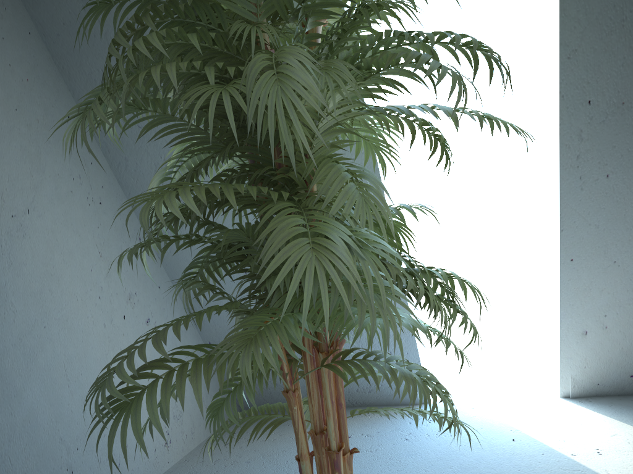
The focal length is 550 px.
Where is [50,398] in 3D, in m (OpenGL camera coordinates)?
(-0.90, -0.55, -1.86)

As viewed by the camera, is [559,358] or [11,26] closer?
[11,26]

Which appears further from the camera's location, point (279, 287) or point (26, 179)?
point (26, 179)

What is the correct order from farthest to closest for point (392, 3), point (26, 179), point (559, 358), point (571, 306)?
point (559, 358) > point (571, 306) > point (26, 179) > point (392, 3)

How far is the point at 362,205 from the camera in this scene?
0.93m

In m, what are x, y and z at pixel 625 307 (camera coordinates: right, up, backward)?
(1.36, -0.31, -2.41)

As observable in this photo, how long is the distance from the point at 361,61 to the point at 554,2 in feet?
3.39

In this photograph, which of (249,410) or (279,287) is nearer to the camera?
(279,287)

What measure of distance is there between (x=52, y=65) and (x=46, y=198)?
523mm

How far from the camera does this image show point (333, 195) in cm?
92

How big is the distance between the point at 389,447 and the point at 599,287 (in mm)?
1149

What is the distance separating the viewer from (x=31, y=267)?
6.05 ft

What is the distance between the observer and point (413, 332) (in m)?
0.92

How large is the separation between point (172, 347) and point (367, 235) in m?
2.01

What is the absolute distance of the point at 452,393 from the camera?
3.06m

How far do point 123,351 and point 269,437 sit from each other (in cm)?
197

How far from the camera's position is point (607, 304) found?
7.92ft

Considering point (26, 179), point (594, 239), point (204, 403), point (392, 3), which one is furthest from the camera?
point (204, 403)

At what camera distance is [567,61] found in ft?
5.97

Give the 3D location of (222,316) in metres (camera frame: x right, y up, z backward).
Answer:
(-0.48, -0.41, -2.80)

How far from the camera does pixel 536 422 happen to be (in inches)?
99.0

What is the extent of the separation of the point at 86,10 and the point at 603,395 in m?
2.89

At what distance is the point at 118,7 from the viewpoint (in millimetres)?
1260
